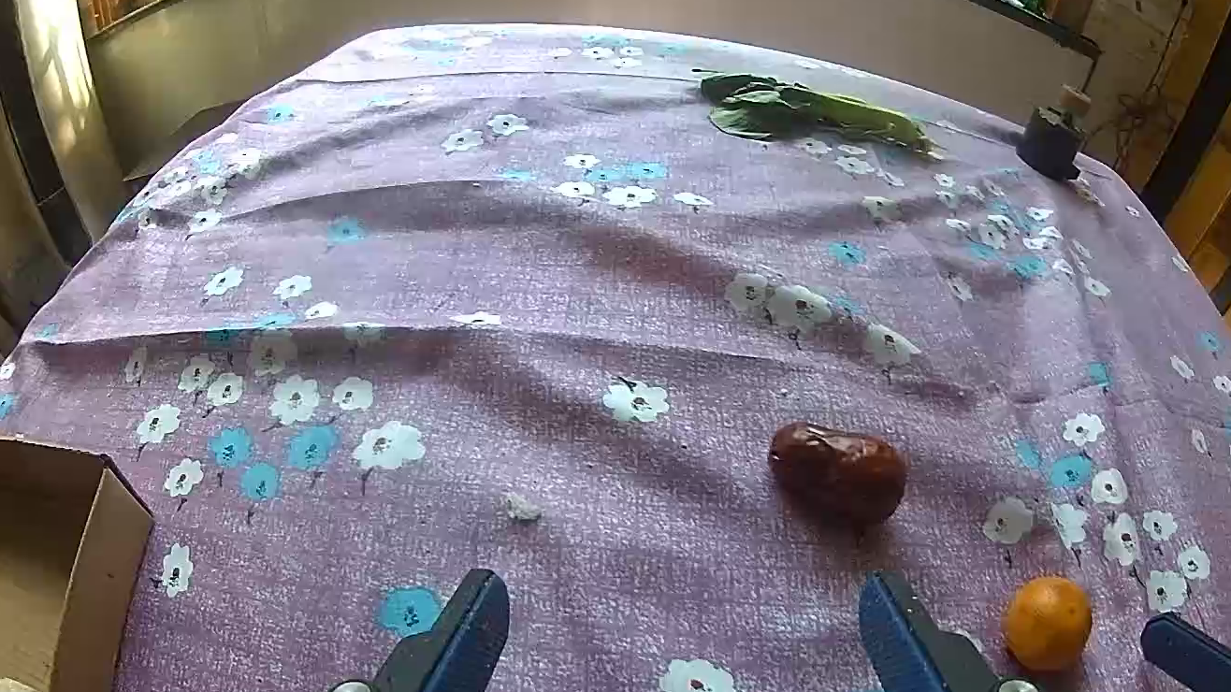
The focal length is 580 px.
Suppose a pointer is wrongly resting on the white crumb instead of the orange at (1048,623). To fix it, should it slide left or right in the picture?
Right
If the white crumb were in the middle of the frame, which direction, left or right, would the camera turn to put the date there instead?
Right
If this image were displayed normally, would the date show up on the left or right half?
Right
